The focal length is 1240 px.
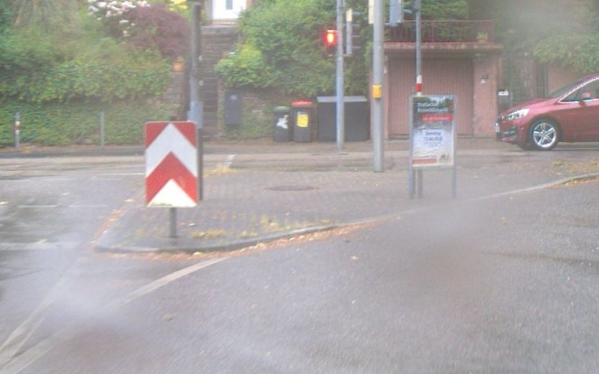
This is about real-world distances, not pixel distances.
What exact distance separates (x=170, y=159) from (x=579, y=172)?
8.17m

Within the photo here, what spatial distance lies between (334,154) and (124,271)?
109 inches

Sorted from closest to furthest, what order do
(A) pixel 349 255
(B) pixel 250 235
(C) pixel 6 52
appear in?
(A) pixel 349 255 < (B) pixel 250 235 < (C) pixel 6 52

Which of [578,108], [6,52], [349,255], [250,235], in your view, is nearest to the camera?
[349,255]

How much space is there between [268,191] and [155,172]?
1061mm

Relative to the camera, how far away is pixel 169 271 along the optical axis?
9.72m

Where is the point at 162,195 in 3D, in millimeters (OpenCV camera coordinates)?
(-1274, 68, 11647)

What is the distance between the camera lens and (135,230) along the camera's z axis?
11629 mm

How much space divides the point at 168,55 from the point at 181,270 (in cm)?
2483

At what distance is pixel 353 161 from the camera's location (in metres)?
11.6

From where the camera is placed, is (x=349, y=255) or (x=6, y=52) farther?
(x=6, y=52)

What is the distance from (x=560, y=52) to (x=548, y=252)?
2307cm

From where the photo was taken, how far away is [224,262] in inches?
454

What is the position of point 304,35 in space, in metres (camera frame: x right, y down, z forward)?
(0.12, -3.99, 33.90)

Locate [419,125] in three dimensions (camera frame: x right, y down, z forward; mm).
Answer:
(1531, -755, 15734)

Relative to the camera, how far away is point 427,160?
15778mm

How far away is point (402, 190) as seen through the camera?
52.3 feet

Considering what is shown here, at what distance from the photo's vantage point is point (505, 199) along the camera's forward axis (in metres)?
15.1

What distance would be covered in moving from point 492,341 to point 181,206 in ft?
23.9

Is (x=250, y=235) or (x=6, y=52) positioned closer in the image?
(x=250, y=235)

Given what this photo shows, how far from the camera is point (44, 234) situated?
459 inches

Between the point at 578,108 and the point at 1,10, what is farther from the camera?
the point at 1,10

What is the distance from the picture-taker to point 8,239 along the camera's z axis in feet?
37.3
